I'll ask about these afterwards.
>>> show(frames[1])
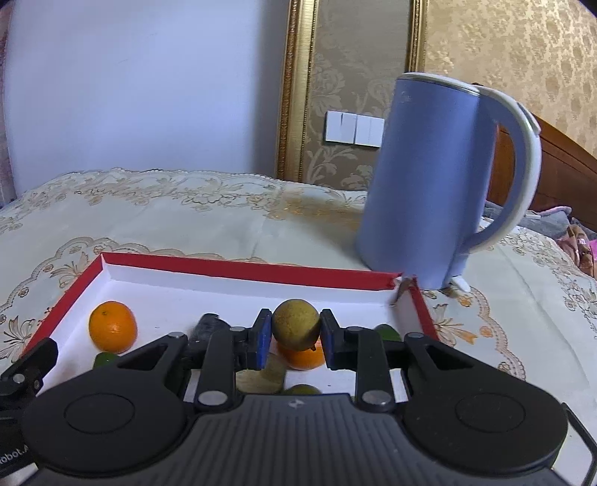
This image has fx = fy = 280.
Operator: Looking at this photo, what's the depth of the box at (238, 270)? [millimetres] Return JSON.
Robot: {"answer_mm": 255}
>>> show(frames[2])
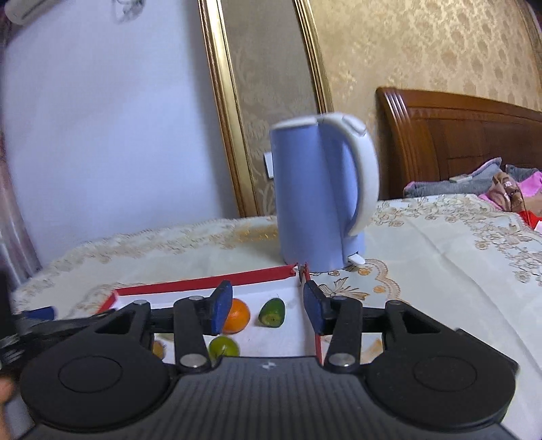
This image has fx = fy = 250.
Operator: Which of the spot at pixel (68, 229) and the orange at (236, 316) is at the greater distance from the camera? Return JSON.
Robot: {"answer": "spot at pixel (68, 229)"}
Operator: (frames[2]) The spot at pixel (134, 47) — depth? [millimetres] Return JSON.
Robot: {"answer_mm": 760}
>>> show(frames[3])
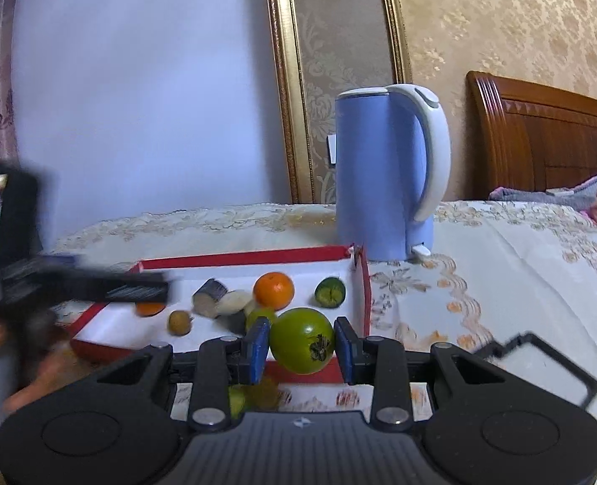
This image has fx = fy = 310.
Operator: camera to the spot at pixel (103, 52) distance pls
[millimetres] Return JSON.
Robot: {"answer_mm": 869}
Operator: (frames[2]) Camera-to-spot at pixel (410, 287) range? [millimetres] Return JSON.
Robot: {"answer_mm": 301}
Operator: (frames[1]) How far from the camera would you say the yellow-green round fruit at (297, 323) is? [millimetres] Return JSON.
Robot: {"answer_mm": 125}
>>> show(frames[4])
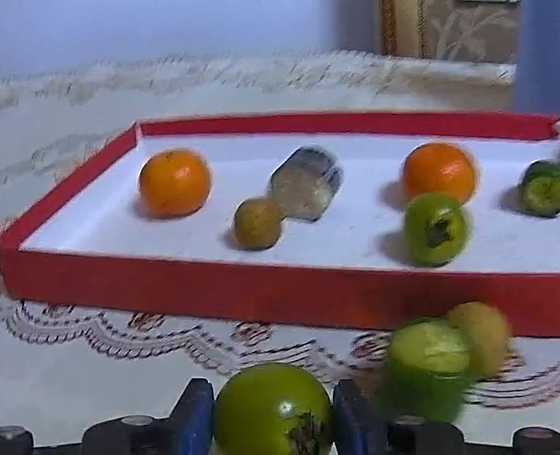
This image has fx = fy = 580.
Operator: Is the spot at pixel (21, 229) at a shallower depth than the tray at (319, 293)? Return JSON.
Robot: {"answer": false}
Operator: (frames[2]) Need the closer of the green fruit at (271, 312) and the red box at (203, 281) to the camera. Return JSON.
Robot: {"answer": "green fruit"}
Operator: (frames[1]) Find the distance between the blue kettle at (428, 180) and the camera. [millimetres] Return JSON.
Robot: {"answer_mm": 246}
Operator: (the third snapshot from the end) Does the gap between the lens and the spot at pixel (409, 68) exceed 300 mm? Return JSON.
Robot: {"answer": true}
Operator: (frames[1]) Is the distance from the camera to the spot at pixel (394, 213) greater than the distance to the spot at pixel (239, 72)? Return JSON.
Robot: {"answer": false}
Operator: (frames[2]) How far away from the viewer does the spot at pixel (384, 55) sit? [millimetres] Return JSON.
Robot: {"answer_mm": 830}
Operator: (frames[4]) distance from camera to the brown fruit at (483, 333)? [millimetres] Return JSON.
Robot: {"answer_mm": 200}
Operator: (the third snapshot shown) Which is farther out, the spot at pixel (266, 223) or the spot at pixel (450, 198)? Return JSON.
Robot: {"answer": "spot at pixel (450, 198)"}
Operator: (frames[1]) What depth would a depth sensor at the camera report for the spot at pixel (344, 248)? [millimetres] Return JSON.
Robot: {"answer_mm": 365}
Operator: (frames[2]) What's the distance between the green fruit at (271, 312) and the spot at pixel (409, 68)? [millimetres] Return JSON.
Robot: {"answer_mm": 1182}
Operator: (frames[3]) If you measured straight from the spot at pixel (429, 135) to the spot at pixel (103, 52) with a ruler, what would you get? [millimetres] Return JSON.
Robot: {"answer_mm": 1226}
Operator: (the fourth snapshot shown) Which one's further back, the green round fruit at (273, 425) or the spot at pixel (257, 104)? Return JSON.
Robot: {"answer": "spot at pixel (257, 104)"}
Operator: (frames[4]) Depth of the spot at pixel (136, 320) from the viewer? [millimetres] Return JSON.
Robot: {"answer_mm": 268}
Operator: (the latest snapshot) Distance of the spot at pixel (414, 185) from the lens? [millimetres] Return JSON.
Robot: {"answer_mm": 321}
